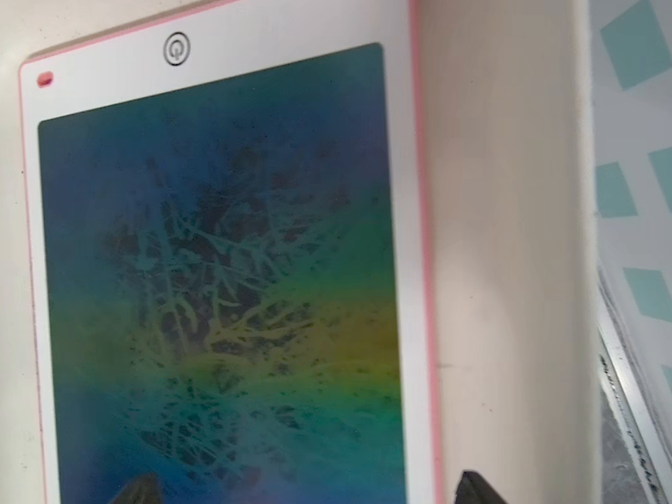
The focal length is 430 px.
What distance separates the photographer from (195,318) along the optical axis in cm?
16.6

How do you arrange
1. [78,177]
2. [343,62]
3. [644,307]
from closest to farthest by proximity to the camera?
1. [343,62]
2. [78,177]
3. [644,307]

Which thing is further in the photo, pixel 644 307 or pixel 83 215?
pixel 644 307

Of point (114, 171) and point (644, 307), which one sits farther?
point (644, 307)

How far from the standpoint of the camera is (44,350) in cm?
17.8

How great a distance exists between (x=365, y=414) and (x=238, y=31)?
139 millimetres

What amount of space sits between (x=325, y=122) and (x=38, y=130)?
0.395ft

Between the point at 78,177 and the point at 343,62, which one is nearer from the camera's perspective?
the point at 343,62

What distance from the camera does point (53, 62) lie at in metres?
0.166

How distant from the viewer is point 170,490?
180 mm

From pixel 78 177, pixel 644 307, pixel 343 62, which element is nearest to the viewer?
pixel 343 62

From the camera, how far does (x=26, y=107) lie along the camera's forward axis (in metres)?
0.170

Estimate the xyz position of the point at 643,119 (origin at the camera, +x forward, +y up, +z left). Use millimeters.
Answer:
(220, 60, -149)

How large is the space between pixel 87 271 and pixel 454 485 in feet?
0.540

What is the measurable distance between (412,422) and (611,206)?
0.185m

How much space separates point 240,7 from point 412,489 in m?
0.175

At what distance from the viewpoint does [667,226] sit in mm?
232

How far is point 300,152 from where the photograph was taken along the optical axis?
15.0cm

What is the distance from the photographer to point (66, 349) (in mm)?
175

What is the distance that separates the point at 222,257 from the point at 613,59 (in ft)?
0.684

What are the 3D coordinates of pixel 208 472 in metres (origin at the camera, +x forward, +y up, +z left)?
(0.178, -0.088, 0.055)

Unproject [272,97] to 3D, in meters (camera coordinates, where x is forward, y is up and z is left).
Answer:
(0.149, 0.050, 0.022)

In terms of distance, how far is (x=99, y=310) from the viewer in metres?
0.170
